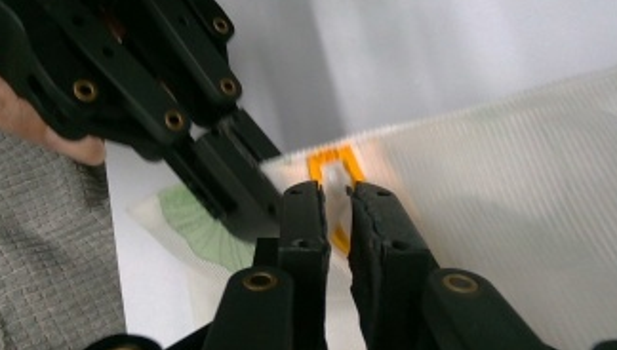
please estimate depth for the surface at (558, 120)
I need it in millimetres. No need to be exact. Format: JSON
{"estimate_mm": 148}

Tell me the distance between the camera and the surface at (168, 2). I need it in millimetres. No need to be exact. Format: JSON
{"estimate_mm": 119}

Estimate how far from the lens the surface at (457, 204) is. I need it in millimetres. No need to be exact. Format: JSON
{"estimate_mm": 146}

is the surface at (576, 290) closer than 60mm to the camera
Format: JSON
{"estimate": false}

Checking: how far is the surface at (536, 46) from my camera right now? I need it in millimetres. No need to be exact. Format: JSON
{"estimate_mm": 156}

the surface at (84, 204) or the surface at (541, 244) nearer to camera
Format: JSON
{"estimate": "surface at (541, 244)"}

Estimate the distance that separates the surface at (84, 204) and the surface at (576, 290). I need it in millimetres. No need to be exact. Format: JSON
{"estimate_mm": 248}

